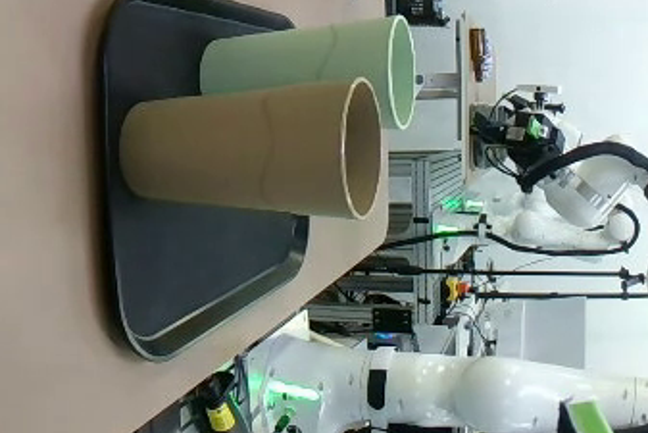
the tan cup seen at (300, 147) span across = 7.0 centimeters
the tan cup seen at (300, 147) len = 16.8 centimeters
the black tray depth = 51.1 centimeters
